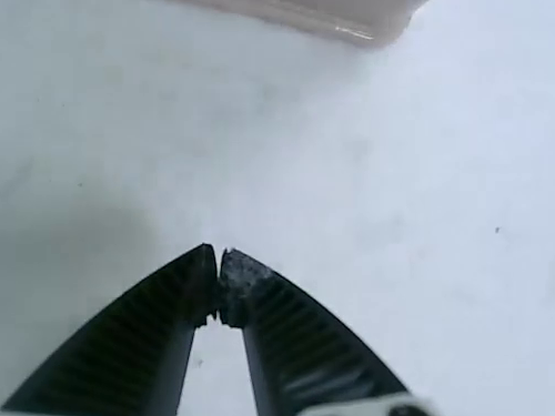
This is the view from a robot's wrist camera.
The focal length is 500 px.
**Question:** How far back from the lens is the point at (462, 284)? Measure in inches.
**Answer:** 7.5 inches

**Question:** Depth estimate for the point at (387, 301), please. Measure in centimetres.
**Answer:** 18.0 centimetres

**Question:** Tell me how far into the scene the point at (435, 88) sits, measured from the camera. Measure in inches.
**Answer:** 8.0 inches

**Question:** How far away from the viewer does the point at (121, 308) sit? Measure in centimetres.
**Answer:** 10.5 centimetres

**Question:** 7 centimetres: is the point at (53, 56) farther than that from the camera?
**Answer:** Yep

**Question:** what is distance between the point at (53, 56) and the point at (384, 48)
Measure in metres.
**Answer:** 0.121 metres

